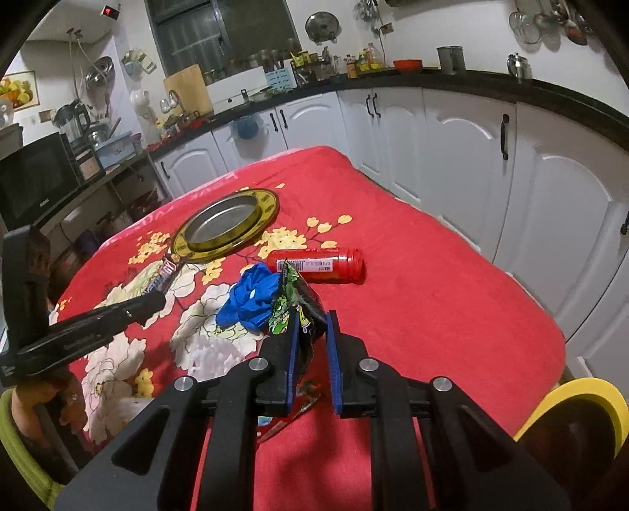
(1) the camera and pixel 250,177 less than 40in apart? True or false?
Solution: true
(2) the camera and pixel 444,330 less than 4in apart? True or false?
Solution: false
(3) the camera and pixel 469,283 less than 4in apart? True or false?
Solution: false
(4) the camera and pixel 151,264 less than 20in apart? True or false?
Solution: true
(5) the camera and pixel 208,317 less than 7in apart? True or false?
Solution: false
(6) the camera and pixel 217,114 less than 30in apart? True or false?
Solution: false
